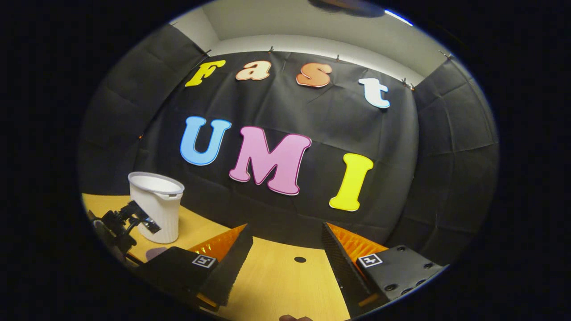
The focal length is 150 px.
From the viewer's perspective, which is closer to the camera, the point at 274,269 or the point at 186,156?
the point at 274,269

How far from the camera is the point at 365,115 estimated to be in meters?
0.595

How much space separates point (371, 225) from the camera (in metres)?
0.547

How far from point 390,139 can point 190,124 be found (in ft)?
3.505

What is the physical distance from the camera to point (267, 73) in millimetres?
640

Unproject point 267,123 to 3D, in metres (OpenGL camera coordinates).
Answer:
(-0.083, 0.205, -0.611)

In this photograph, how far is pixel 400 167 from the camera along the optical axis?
55.8 cm

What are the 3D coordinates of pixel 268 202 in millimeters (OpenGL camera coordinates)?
(-78, -187, -591)

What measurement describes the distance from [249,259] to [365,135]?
77.9cm

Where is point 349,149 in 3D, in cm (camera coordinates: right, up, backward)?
(27.8, 7.3, -58.7)

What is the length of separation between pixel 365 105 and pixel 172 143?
1101mm

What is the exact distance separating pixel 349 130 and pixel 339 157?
0.517 feet

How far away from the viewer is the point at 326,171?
0.585 m

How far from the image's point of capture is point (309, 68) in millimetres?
632

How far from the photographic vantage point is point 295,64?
0.643m

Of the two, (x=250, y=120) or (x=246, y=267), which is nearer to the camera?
(x=246, y=267)

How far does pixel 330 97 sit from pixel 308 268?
870 millimetres

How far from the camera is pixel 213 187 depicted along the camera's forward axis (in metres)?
0.608

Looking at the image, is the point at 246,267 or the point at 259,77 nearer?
the point at 246,267

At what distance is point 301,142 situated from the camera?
596mm

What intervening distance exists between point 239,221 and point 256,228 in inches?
3.46
